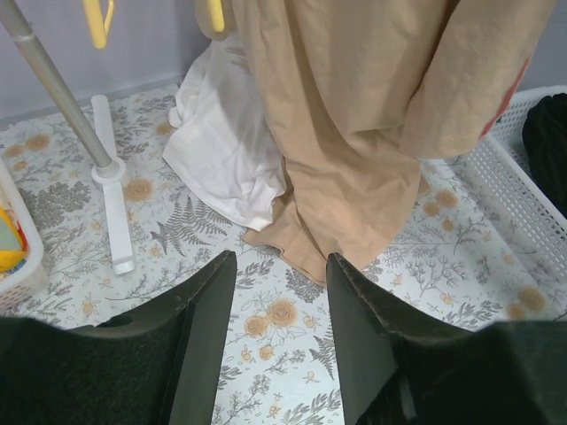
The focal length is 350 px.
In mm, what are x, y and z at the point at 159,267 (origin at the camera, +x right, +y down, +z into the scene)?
(-189, 75, 514)

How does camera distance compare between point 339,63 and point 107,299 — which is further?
point 107,299

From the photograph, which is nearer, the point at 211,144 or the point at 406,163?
the point at 406,163

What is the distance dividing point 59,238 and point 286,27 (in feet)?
1.48

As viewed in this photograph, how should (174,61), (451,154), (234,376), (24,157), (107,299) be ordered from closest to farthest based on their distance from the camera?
(451,154) < (234,376) < (107,299) < (24,157) < (174,61)

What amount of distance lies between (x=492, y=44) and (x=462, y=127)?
7.8 centimetres

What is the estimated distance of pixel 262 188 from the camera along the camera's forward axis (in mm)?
543

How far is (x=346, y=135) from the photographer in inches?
17.46

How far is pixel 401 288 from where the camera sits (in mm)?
525

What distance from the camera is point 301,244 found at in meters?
0.55

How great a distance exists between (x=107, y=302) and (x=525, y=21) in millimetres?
562

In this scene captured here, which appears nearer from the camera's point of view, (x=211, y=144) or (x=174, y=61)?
(x=211, y=144)

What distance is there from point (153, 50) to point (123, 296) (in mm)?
477

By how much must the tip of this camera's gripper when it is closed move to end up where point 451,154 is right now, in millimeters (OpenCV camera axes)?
(180, -86, 214)

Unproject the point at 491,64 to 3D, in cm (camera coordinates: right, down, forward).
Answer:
(17.6, -13.1, 29.1)

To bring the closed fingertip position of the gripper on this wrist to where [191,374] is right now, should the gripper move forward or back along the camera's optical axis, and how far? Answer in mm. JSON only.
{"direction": "back", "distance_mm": 65}

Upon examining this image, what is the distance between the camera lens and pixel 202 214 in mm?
563

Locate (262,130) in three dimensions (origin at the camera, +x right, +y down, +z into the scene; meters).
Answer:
(-0.041, -0.153, 0.606)

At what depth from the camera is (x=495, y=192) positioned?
1.989ft

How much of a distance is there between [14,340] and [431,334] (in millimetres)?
65

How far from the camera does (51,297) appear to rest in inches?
18.96

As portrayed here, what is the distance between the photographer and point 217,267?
12.1 centimetres

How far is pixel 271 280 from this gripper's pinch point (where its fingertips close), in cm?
37.6

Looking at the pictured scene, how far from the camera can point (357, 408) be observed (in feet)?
0.30

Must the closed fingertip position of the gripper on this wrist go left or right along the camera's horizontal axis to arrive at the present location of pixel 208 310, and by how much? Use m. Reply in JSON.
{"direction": "left", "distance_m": 0.019}

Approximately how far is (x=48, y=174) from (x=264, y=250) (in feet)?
1.30

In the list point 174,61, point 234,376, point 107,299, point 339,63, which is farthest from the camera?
point 174,61
